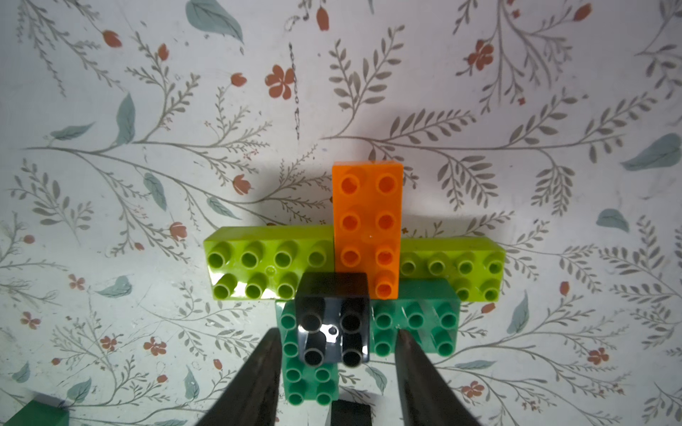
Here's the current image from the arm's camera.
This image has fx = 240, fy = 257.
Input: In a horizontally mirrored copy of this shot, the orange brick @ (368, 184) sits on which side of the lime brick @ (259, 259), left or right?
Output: Left
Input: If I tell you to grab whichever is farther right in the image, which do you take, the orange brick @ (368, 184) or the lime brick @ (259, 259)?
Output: The orange brick
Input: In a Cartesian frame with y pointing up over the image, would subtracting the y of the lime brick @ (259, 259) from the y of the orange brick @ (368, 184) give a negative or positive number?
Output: Positive
